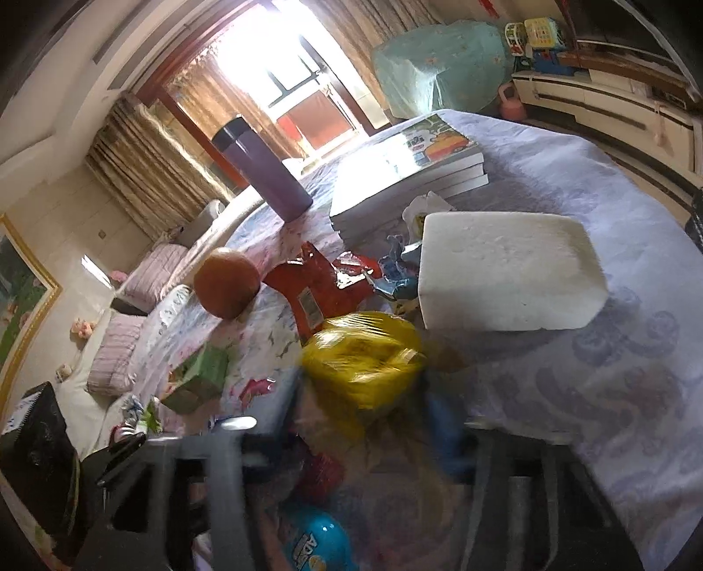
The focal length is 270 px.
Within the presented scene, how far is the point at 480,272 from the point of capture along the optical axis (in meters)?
0.099

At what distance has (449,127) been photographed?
243 mm

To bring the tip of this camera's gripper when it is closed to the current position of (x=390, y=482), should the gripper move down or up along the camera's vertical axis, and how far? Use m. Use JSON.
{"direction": "down", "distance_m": 0.044}

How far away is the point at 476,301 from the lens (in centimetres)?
10.2

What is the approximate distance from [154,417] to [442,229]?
39.1cm

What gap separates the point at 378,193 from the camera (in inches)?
8.80

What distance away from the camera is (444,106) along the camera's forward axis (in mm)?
1188

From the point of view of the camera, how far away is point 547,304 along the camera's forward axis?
0.294ft

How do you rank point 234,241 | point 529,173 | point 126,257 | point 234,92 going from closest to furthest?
point 529,173
point 234,241
point 126,257
point 234,92

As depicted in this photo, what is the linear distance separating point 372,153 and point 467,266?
27.9 centimetres

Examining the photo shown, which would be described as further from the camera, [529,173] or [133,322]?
[133,322]

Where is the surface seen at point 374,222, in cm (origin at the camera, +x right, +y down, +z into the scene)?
(1.6, -7.1, 23.7)

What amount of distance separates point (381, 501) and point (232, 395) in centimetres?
15.7

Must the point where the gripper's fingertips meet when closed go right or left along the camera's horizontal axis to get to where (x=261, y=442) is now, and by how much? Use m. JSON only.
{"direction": "left", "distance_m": 0.030}

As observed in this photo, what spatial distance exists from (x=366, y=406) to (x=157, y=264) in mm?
2289

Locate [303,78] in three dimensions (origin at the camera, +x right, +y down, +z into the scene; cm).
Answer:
(-63.7, -266.5, 239.0)

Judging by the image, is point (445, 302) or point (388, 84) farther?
point (388, 84)

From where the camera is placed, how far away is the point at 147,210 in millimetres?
1890

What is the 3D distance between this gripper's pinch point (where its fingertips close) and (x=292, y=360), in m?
0.074

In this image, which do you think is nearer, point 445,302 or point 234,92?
point 445,302

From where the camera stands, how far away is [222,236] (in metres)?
1.490

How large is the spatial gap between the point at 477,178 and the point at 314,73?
11.211 ft

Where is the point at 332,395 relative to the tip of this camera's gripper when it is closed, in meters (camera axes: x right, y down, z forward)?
(-0.010, 0.001, -0.027)

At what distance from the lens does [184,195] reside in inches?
76.71

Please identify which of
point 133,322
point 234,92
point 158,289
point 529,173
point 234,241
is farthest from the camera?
point 234,92

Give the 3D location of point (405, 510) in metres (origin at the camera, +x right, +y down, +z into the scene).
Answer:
(0.021, 0.089, 0.089)
